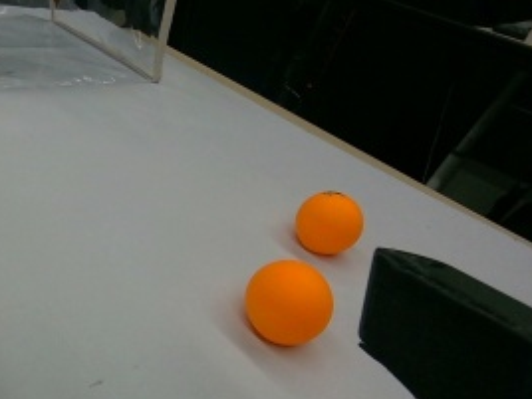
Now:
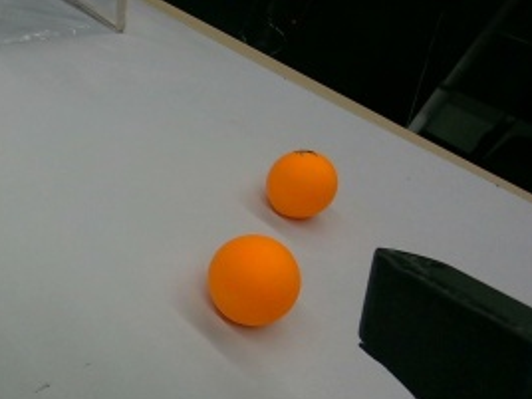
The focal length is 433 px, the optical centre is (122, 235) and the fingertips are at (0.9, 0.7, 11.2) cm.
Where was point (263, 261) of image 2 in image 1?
[299, 282]
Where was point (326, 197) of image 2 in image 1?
[352, 236]
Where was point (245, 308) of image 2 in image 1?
[280, 327]
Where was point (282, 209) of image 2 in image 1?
[311, 245]
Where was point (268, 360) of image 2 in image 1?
[301, 377]
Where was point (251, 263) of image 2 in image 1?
[288, 283]
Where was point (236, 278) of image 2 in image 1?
[274, 297]
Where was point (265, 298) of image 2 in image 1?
[300, 317]
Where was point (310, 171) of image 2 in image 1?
[338, 211]
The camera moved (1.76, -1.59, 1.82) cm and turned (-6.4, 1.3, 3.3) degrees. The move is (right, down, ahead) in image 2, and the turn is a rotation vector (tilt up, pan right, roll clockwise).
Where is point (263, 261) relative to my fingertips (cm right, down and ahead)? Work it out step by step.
Same point in image 1: (299, 282)
Lens distortion: small
Corrected for the turn = (299, 282) rotated by (6.4, -1.3, -3.3) degrees = (288, 223)
Disparity in y = 223 − 261 = -38 px
Pixels from centre = 223 − 235 = -12 px
Depth = (focal length × move down − pixels from centre × move ahead) ÷ disparity = (433 × (-1.59) − (-12) × 1.82) ÷ (-38) = (-688.47 − (-21.84)) ÷ (-38) = -666.63 ÷ (-38) = 17.5 cm
Right of the camera = (x − centre x) × depth ÷ focal length = (263 − 122) × 17.5 ÷ 433 = 5.7 cm
Down from the camera = (y − centre y) × depth ÷ focal length = (261 − 235) × 17.5 ÷ 433 = 1.1 cm
From the fingertips = (right, down, depth) − fingertips = (5.7, 1.1, 17.5) − (0.9, 0.7, 11.2) = (4.8, 0.4, 6.3) cm
Between the fingers? no
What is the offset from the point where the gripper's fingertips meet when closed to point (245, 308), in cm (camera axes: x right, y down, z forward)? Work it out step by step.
Same point in image 1: (280, 327)
Lens distortion: small
Corrected for the turn = (280, 327) rotated by (6.4, -1.3, -3.3) degrees = (270, 268)
Disparity in y = 268 − 308 = -40 px
Pixels from centre = 268 − 235 = 33 px
Depth = (focal length × move down − pixels from centre × move ahead) ÷ disparity = (433 × (-1.59) − 33 × 1.82) ÷ (-40) = (-688.47 − 60.06) ÷ (-40) = -748.53 ÷ (-40) = 18.7 cm
Right of the camera = (x − centre x) × depth ÷ focal length = (245 − 122) × 18.7 ÷ 433 = 5.3 cm
Down from the camera = (y − centre y) × depth ÷ focal length = (308 − 235) × 18.7 ÷ 433 = 3.2 cm
From the fingertips = (right, down, depth) − fingertips = (5.3, 3.2, 18.7) − (0.9, 0.7, 11.2) = (4.4, 2.5, 7.5) cm
Between the fingers? no
